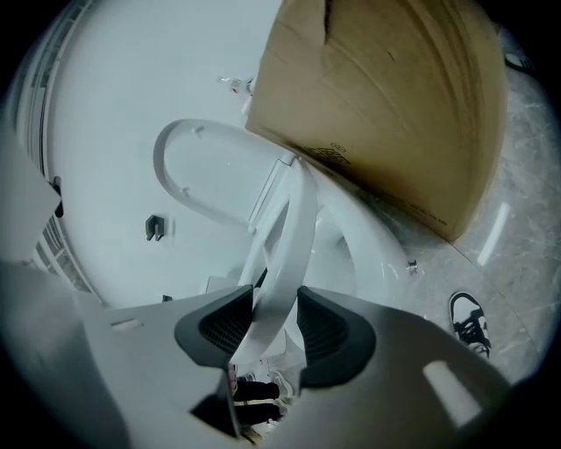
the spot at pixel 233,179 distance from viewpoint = 20 inches
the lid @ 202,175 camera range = 19 inches
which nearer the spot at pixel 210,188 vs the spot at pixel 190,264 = The spot at pixel 210,188
